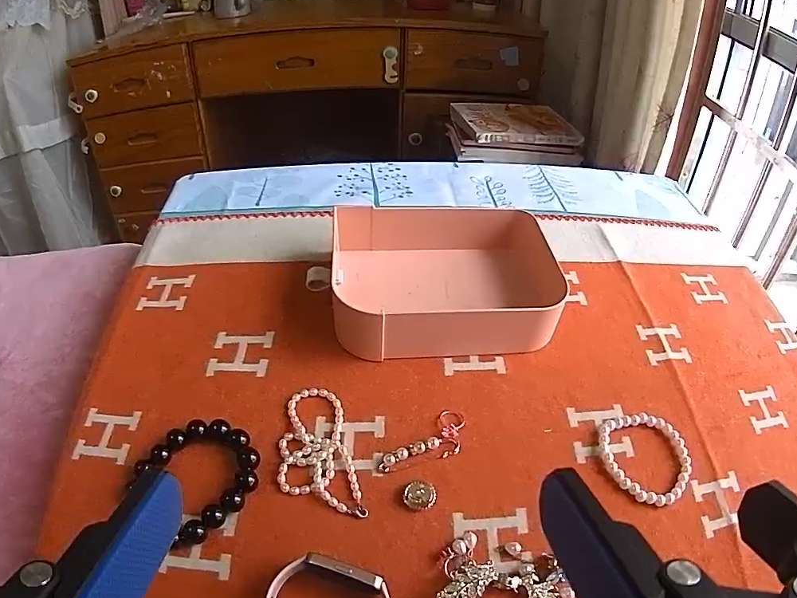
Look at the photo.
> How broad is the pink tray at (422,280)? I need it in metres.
0.191
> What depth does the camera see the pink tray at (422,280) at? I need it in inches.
16.3
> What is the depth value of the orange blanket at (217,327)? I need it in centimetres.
38.1
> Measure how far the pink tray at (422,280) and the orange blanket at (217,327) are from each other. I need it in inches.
6.9
